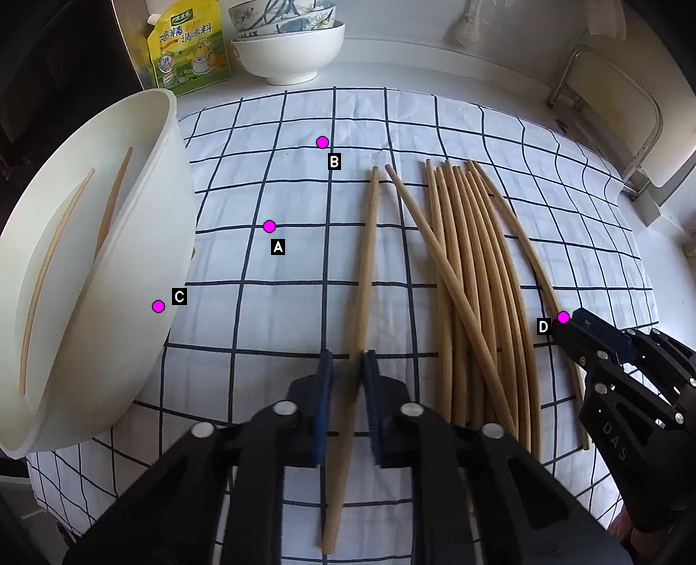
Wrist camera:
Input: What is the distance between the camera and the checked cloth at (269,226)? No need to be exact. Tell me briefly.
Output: About 158 millimetres from the camera.
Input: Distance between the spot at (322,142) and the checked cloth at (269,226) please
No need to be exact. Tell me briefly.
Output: Straight line: 89 millimetres.
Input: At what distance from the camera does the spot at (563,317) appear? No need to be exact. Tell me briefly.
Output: Estimated at 123 millimetres.
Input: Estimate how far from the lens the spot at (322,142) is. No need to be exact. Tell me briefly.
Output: About 189 millimetres from the camera.
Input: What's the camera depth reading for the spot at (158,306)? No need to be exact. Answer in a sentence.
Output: It's about 104 millimetres away.
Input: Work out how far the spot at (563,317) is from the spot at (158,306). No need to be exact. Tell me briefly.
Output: 224 millimetres or so.
